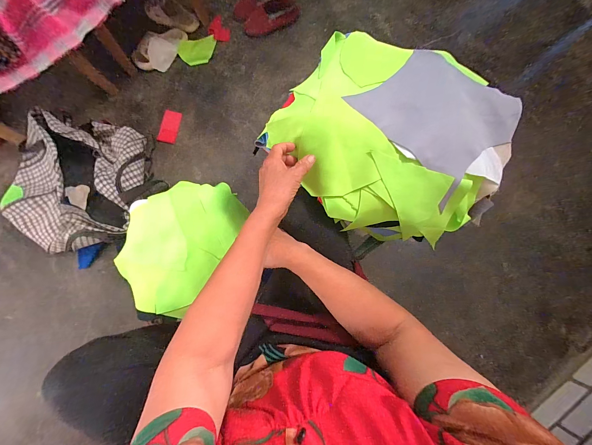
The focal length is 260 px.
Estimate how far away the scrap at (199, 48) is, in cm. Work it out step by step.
Edge pixels: (177, 53), (216, 45)
Real size ~ 16.6 cm
Size in the image = sqrt((216 - 177)**2 + (53 - 45)**2) = 40 px
Depth = focal length * real size / size in the image = 260 * 16.6 / 40 = 107.9 cm
